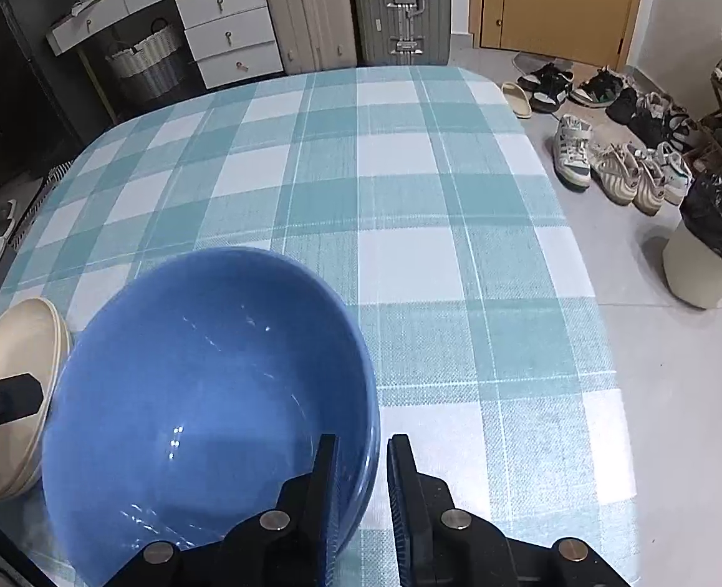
Q: distance between the surface at column 284, row 357 and the surface at column 262, row 146 in mm? 312 mm.
Along the camera's viewing axis, how much farther is the surface at column 341, row 50 than the surface at column 364, row 267 in mm? 1011 mm.
How far is it from the surface at column 341, row 50 over to the surface at column 458, row 524 in mm? 1611 mm.
Camera-to-surface at column 297, row 316 range in mm? 175 mm.
I'd like the distance from the camera to the surface at column 458, row 524. Report lengths in mm. 68 mm.
Compared with the surface at column 262, row 146, is the surface at column 284, row 357 farther from the camera? No.
Compute the depth of the surface at column 553, row 261 in camera coordinates. Report lengths in mm. 286 mm.
I'm wondering how far the surface at column 553, row 261 is from the surface at column 297, row 316. Report lengths in mm. 220 mm.
